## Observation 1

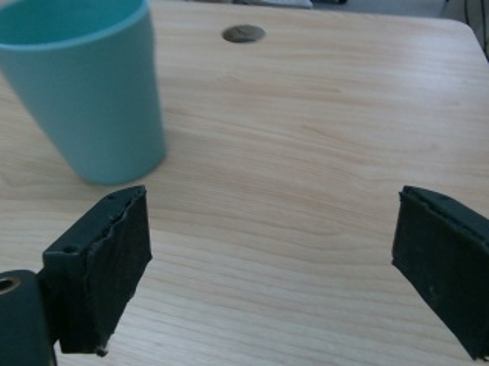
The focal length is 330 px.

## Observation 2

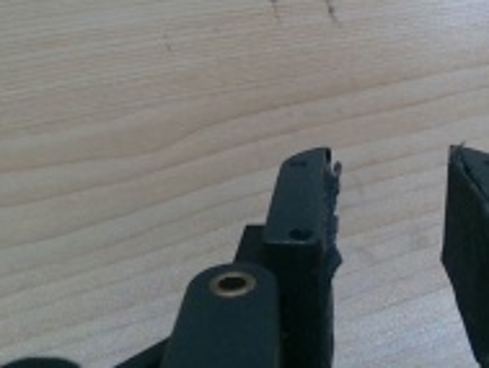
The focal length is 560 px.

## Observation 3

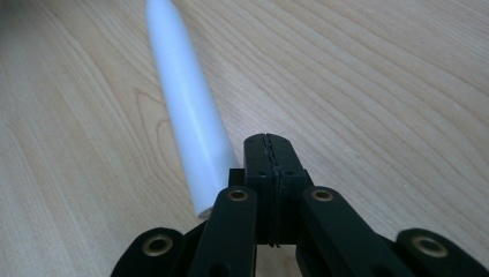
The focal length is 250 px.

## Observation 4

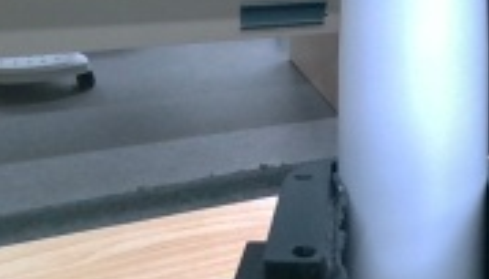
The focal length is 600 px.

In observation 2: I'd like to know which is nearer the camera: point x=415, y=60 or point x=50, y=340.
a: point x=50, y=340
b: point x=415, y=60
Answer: a
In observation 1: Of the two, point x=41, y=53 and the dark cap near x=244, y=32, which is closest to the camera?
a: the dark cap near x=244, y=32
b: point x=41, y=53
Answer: b
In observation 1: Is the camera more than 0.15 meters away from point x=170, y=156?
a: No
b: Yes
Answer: b
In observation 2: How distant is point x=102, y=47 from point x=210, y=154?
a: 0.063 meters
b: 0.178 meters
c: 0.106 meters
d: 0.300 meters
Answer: a
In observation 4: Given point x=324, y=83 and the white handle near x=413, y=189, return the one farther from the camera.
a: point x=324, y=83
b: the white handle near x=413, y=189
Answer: a
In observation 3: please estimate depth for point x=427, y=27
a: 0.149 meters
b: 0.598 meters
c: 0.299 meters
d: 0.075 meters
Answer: a
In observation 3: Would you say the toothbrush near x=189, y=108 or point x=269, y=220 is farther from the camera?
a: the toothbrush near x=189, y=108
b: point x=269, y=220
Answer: a
